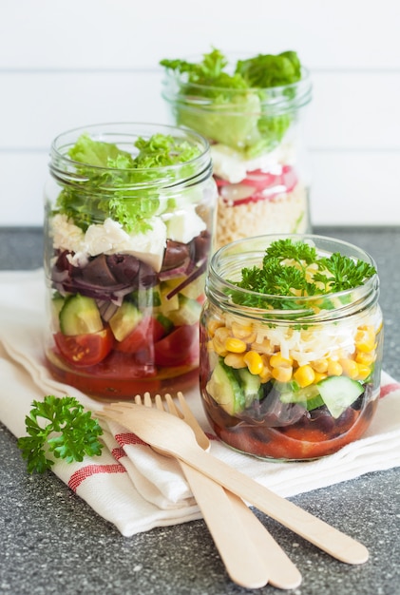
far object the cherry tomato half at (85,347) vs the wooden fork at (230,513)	The cherry tomato half
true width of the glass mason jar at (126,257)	9.5 cm
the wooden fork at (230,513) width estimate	2.1 cm
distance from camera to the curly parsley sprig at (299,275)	78.4 cm
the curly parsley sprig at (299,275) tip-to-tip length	7.7 cm
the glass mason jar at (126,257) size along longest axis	16.1 cm
